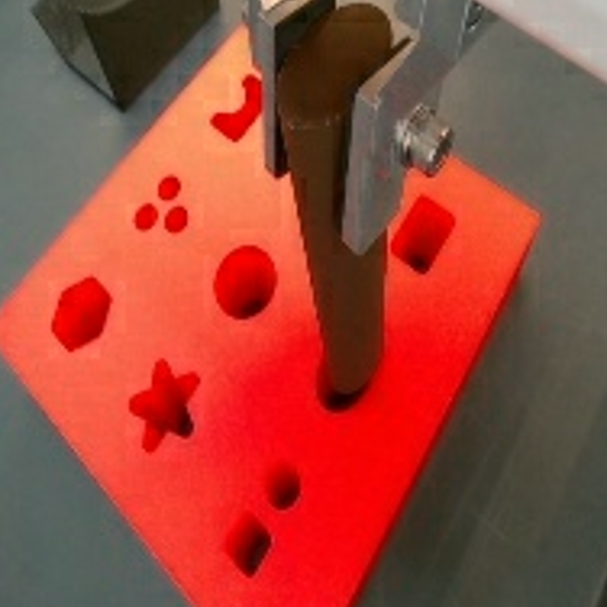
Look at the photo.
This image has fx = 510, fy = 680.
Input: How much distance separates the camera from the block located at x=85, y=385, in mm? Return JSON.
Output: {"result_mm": 268}
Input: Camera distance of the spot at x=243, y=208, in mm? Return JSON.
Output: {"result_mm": 300}
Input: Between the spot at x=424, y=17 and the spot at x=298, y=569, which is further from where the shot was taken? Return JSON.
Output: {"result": "spot at x=298, y=569"}
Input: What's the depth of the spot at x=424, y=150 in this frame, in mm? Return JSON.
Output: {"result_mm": 108}
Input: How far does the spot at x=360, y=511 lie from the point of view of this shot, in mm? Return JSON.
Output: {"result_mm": 233}
